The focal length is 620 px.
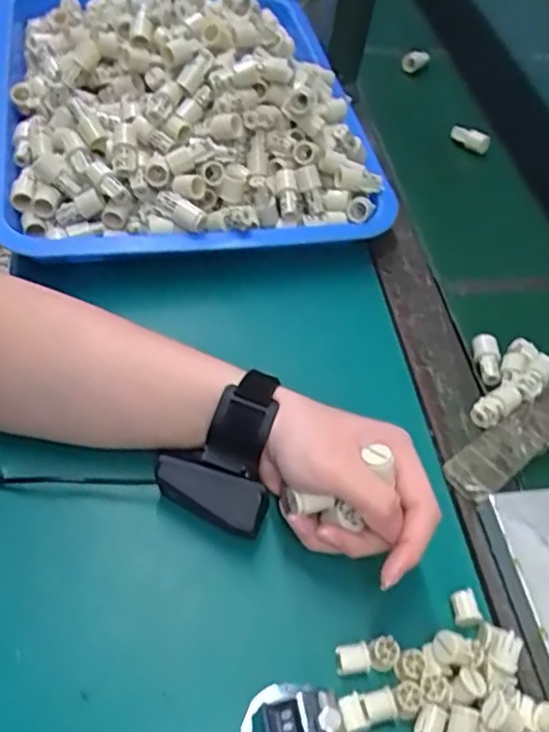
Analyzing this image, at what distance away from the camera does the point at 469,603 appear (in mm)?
369

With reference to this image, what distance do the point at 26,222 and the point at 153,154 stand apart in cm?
11.6

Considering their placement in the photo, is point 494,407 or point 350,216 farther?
point 350,216

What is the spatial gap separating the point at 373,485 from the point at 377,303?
217 mm

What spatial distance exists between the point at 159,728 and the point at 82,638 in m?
0.06

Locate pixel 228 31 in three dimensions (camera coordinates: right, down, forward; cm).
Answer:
(-4.0, -29.2, 53.3)

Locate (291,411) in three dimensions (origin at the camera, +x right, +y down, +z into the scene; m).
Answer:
(0.010, 0.027, 0.364)

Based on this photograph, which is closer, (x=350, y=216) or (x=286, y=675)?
(x=286, y=675)

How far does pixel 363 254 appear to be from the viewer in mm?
533

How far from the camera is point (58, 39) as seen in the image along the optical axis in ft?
2.02

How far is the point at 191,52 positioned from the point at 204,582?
42.4 cm

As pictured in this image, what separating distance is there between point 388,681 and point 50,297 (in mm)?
308

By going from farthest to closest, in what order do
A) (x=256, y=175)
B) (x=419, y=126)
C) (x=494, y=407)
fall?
(x=419, y=126) → (x=256, y=175) → (x=494, y=407)

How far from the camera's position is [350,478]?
328 mm

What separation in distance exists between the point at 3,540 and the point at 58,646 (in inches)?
2.82

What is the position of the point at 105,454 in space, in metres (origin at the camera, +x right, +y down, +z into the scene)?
(-0.110, 0.057, 0.399)

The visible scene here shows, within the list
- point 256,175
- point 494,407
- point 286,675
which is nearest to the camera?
point 286,675

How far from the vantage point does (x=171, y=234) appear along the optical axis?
1.580ft

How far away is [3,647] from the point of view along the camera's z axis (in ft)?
1.13

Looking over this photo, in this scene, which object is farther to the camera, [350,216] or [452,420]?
[350,216]

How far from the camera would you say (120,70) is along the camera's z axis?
1.794 feet

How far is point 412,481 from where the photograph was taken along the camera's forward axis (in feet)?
1.13

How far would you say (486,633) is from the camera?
357 mm
